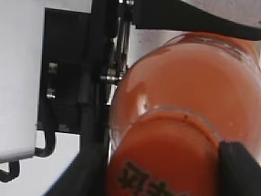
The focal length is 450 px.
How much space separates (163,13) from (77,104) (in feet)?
0.203

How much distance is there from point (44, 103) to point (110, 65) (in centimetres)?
3.6

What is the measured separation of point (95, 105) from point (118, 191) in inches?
4.22

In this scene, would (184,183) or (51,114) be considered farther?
(51,114)

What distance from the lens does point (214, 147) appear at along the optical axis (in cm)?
11.5

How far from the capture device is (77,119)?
0.729 ft

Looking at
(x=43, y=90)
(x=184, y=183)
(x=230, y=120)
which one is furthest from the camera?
(x=43, y=90)

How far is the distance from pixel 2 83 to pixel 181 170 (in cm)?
7.6

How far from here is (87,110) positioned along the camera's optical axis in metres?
0.217

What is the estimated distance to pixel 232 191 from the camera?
99 millimetres

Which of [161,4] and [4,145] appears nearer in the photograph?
[4,145]

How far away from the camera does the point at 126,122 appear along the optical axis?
0.501 feet

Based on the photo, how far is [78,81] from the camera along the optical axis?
0.209m

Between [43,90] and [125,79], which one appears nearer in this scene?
[125,79]

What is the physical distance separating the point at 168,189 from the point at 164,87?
0.047 meters

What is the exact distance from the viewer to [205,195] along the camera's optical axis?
0.359 ft

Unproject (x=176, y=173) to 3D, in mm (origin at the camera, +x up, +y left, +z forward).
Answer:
(-18, -11, 109)

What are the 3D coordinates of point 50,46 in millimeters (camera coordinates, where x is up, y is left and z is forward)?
(24, 37, 210)

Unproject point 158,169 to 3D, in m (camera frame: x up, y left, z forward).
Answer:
(-0.017, -0.007, 0.109)

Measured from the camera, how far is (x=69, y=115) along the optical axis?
220mm

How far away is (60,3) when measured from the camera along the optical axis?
14.23 inches

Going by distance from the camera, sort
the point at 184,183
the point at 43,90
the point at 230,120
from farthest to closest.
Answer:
the point at 43,90, the point at 230,120, the point at 184,183

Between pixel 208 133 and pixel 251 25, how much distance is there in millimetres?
227
